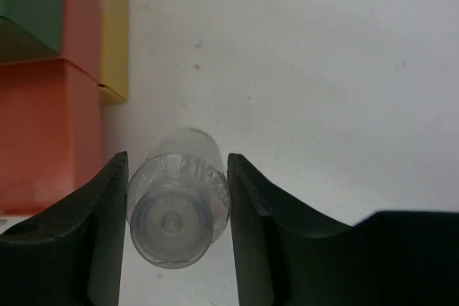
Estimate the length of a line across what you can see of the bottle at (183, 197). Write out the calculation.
Actual size: about 3.7 cm
Opposite edges: (126, 209), (227, 188)
Apparent size = sqrt((227 - 126)^2 + (209 - 188)^2) = 103 px
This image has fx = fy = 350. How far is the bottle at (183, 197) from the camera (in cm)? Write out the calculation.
Depth = focal length * actual size / apparent size = 350 * 3.7 / 103 = 12.6 cm
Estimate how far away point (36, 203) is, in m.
0.339
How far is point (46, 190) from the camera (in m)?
0.339
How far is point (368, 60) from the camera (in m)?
0.374
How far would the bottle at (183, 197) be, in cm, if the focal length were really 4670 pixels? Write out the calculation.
Depth = focal length * actual size / apparent size = 4670 * 3.7 / 103 = 167.8 cm
